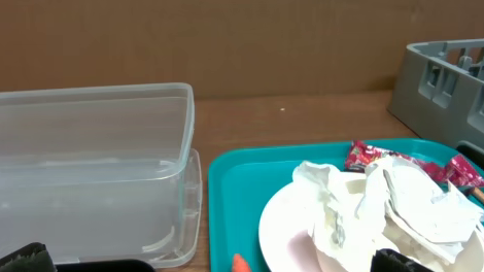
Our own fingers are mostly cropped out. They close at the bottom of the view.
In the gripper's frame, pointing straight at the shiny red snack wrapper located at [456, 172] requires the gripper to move down.
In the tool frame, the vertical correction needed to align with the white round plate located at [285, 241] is 139 mm down.
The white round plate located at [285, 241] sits 222 mm from the gripper's fingertips.
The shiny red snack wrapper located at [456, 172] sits 349 mm from the gripper's fingertips.
